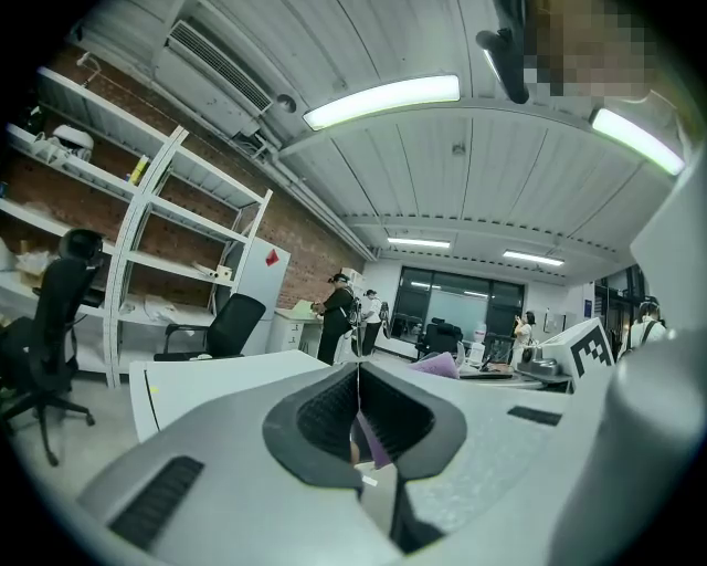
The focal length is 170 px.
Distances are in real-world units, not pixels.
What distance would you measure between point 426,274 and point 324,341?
3702 mm

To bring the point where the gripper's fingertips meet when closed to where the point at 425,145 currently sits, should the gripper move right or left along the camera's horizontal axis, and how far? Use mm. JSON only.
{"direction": "right", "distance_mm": 765}

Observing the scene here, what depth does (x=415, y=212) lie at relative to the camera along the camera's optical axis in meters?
2.794

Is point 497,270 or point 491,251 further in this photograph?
point 497,270

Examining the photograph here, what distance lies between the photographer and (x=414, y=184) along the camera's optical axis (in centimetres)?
212.0

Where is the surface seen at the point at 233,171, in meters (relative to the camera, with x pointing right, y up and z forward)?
(-1.543, 1.393, 1.619)

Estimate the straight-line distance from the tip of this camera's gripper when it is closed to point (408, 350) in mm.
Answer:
4947

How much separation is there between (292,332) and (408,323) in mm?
3420

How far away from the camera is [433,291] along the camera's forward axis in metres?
4.542

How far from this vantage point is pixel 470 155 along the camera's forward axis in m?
1.358

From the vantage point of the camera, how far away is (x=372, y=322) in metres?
3.407

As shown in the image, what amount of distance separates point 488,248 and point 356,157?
128.42 inches

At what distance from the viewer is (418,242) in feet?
10.394

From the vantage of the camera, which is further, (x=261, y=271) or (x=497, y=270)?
(x=497, y=270)

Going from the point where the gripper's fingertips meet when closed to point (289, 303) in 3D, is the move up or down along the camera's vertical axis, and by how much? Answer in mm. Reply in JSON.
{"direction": "down", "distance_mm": 346}

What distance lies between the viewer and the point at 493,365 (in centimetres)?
301.2

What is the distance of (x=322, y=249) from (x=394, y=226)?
1559 millimetres

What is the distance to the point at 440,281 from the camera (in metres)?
4.530

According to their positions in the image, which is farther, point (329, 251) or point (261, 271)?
point (329, 251)

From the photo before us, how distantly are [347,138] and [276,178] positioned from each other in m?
1.102

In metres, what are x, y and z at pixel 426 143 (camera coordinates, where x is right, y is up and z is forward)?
(0.775, 1.502, 1.425)

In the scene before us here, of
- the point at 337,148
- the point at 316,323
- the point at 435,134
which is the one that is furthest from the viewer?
the point at 316,323

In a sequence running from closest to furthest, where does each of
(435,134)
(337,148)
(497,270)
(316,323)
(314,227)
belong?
(435,134) < (337,148) < (316,323) < (314,227) < (497,270)

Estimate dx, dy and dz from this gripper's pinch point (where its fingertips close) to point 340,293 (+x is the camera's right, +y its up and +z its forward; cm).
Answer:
(-20.1, -10.5, 209.3)

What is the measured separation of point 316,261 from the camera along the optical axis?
337.1 centimetres

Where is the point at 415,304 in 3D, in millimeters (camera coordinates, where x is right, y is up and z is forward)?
(1751, -666, 4659)

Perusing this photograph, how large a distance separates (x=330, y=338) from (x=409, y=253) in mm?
3657
